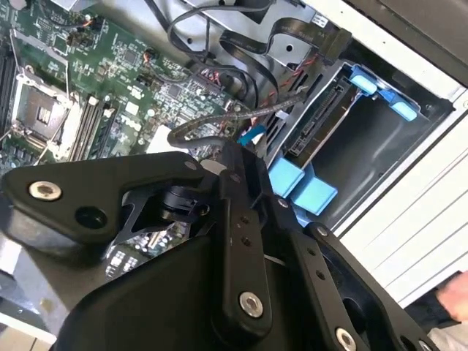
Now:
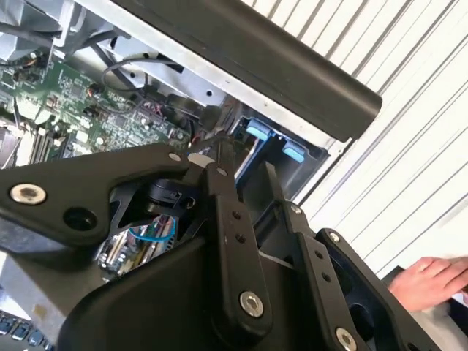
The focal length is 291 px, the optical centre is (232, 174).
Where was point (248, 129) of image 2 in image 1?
[352, 79]
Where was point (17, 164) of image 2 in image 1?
[62, 138]
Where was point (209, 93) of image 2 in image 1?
[289, 48]
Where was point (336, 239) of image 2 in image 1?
on the gripper
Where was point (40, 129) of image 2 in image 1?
[91, 99]
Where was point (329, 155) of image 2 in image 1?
[453, 109]
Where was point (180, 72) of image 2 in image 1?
[258, 22]
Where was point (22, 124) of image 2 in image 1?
[71, 94]
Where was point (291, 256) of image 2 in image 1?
on the gripper
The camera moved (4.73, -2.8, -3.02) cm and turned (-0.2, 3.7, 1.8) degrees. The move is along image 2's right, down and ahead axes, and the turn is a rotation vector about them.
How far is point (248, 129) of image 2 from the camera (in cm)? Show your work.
Same point in image 1: (352, 79)
Lens distortion: small
Corrected for the turn = (352, 79) rotated by (0.2, -3.7, -1.8) degrees = (328, 77)
Shift in x = 328 − 248 = 80 px
Pixels from centre = 328 − 232 = 96 px
Depth = (focal length × move right − pixels from centre × move ahead) ÷ shift = (291 × 4.73 − 96 × (-3.02)) ÷ 80 = (1376.43 − (-289.92)) ÷ 80 = 1666.35 ÷ 80 = 20.8 cm
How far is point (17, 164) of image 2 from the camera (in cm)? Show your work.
Same point in image 1: (62, 138)
Lens distortion: small
Corrected for the turn = (62, 138) rotated by (0.2, -3.7, -1.8) degrees = (35, 141)
Shift in y = 141 − 164 = -23 px
Pixels from centre = 141 − 174 = -33 px
Depth = (focal length × move down − pixels from centre × move ahead) ÷ shift = (291 × (-2.8) − (-33) × (-3.02)) ÷ (-23) = (-814.8 − 99.66) ÷ (-23) = -914.46 ÷ (-23) = 39.8 cm
